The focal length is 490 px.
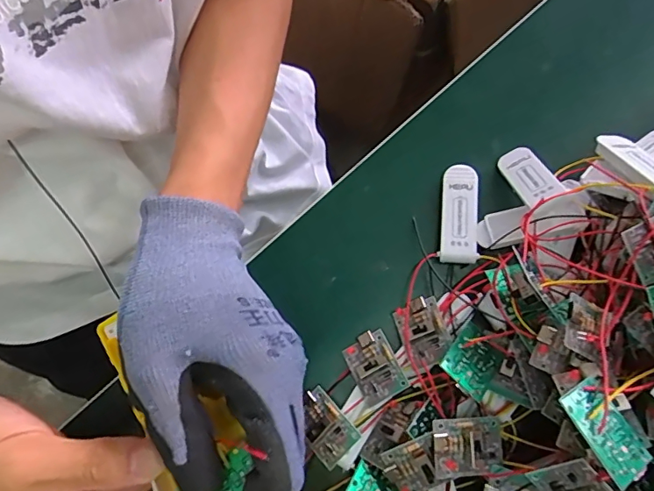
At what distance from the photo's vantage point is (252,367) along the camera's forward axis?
0.208 meters

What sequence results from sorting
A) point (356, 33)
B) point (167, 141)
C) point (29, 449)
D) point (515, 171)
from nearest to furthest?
1. point (29, 449)
2. point (515, 171)
3. point (167, 141)
4. point (356, 33)

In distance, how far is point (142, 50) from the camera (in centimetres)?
27.9

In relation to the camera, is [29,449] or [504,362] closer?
[29,449]

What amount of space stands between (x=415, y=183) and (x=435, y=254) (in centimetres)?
4.8

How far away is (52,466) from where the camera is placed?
20.5cm

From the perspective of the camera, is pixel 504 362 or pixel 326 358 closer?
pixel 504 362

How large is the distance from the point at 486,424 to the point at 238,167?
187mm

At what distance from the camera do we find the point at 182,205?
24.1cm

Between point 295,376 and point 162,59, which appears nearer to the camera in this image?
point 295,376

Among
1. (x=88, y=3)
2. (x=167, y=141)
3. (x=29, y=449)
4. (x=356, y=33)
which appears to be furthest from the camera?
(x=356, y=33)

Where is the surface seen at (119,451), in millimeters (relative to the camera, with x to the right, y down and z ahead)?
(-90, 89, 212)

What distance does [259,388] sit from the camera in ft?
0.671

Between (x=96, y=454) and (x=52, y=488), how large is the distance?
0.020 m

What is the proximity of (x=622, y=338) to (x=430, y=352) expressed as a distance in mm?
88

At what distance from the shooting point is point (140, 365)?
8.00 inches

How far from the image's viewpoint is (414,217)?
292 millimetres

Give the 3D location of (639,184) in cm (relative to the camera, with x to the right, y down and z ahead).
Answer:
(14.8, -2.9, 23.1)

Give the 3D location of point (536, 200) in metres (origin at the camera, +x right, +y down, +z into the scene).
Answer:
(0.108, -0.023, 0.251)

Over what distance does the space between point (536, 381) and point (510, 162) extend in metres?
0.123

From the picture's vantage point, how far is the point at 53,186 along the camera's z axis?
1.038 ft

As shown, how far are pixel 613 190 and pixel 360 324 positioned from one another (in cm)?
14.7

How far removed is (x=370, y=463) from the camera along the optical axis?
0.831ft
